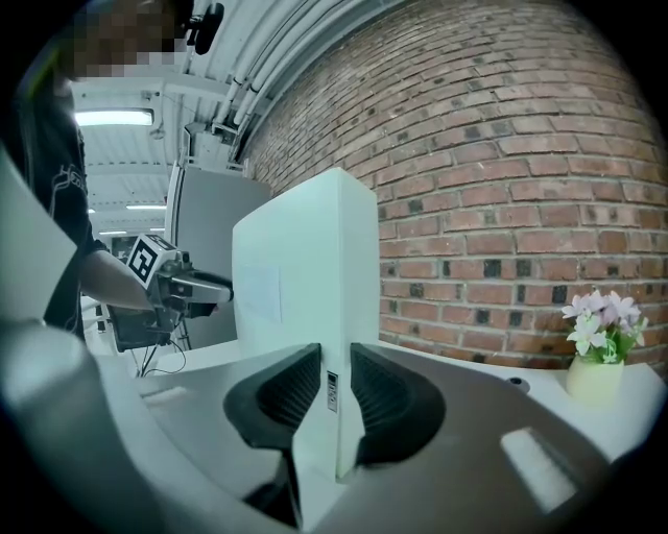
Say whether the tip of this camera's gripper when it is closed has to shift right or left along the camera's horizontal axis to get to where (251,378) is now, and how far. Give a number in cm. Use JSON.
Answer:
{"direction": "left", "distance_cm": 3.0}

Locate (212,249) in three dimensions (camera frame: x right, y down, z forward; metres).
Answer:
(-0.592, -0.079, 0.664)

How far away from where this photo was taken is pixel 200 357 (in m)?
0.344

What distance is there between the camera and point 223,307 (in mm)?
697

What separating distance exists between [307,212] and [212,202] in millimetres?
842

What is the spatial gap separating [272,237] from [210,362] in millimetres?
451

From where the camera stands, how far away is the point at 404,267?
43.5 centimetres

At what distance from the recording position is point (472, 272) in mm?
310

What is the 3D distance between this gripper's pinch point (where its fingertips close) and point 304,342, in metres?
0.023

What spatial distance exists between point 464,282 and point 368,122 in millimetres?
626

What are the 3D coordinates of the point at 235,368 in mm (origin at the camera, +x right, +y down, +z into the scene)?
(-48, 51, 63)

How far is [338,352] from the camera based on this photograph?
4.14 inches

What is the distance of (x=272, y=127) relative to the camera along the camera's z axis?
1047 mm

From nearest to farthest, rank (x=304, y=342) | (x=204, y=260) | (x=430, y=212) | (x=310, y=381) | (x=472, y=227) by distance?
(x=310, y=381) → (x=304, y=342) → (x=472, y=227) → (x=430, y=212) → (x=204, y=260)

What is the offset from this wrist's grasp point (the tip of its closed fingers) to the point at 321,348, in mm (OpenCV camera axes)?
(-1, 10, 5)

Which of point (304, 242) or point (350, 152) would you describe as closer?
point (304, 242)

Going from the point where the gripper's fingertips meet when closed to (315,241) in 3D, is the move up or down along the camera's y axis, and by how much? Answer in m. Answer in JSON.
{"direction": "up", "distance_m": 0.071}

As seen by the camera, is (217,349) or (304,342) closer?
(304,342)

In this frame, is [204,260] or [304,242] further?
[204,260]

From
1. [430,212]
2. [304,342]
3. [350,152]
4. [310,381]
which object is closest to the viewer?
[310,381]

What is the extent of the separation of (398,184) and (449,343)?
0.479m

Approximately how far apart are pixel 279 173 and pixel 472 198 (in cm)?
105.9

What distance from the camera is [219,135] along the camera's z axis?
132.2cm

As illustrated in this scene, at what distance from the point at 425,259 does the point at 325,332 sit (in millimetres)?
385

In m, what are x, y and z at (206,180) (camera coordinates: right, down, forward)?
(-0.643, -0.431, 0.616)

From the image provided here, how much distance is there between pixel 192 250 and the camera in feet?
1.947

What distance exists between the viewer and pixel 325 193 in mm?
110
